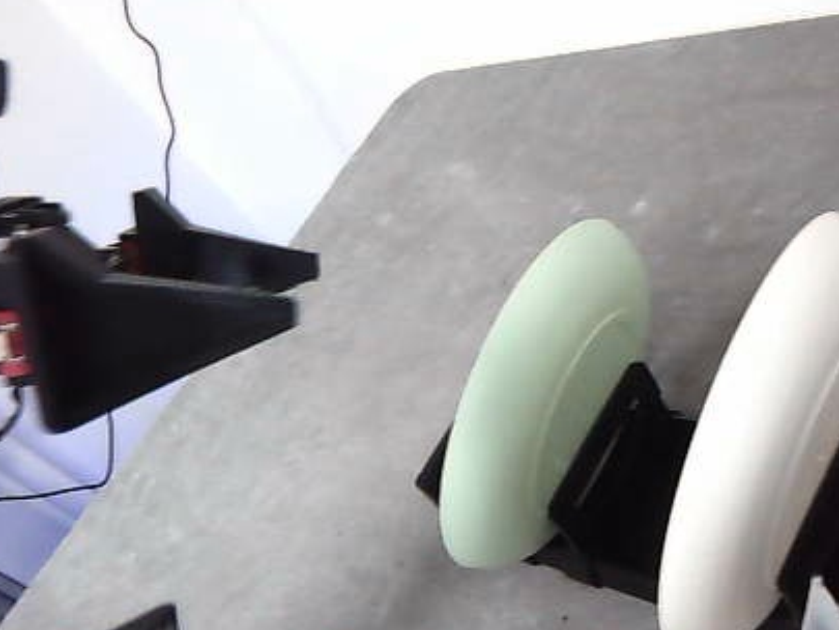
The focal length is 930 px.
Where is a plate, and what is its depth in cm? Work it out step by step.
Position in the image: (566, 334)
Edge pixels: (458, 563), (621, 230)
Size in the image = sqrt((621 - 458)**2 + (563 - 230)**2) = 371 px
Real size ~ 18.7 cm
Distance = focal length * real size / size in the image = 930 * 18.7 / 371 = 46.9 cm
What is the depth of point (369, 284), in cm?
85.3
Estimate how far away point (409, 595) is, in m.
0.61
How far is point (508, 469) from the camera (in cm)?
44.7
